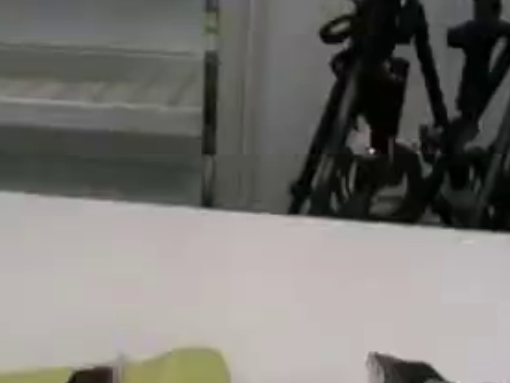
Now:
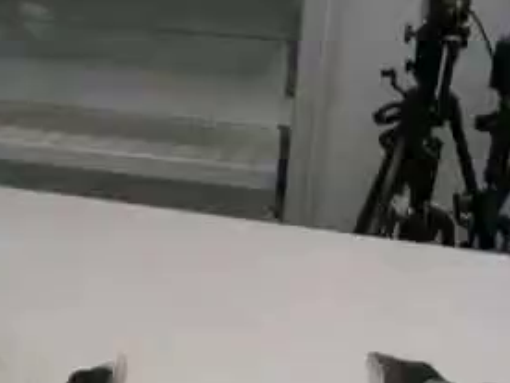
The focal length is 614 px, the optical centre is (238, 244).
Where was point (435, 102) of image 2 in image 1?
[399, 13]
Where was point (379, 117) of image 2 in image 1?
[327, 34]
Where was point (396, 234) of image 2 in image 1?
[352, 180]
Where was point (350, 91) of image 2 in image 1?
[289, 3]
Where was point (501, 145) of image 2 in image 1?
[476, 63]
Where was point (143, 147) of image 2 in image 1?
[34, 89]
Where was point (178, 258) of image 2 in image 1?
[36, 293]
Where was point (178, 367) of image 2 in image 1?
out of view
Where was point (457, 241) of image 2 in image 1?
[425, 185]
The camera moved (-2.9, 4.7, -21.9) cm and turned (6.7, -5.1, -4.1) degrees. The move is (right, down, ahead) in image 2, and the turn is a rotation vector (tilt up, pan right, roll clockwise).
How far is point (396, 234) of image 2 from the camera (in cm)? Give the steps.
Same point in image 1: (352, 180)
Lens distortion: small
With the camera's turn undone = (352, 180) rotated by (-6.7, 5.1, 4.1) degrees = (411, 262)
Parallax in y = 262 - 234 = 28 px
Pixels from centre = 262 - 244 = 18 px
Depth = (focal length * move down - pixels from centre * move ahead) / parallax = (614 * 4.7 - 18 * (-21.9)) / 28 = (2885.8 - (-394.2)) / 28 = 3280 / 28 = 117.1 cm
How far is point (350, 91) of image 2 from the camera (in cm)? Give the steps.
Same point in image 1: (289, 3)
Lens distortion: small
With the camera's turn undone = (289, 3) rotated by (-6.7, 5.1, 4.1) degrees = (356, 86)
Parallax in x = 356 - 350 = 6 px, too small to triangulate
Estimated depth ~ 153.4 cm
